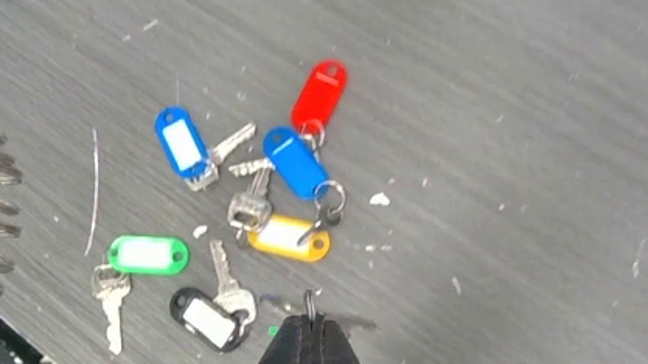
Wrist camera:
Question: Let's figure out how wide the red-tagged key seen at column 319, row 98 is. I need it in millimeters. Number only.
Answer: 22

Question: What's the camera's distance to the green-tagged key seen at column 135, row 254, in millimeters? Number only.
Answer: 356

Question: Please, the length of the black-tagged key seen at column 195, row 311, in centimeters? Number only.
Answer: 4.8

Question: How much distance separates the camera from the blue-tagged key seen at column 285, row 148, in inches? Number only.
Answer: 13.8

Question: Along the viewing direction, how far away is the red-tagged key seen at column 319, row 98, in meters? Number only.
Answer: 0.356

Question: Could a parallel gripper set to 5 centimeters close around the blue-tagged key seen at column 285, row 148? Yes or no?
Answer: Yes

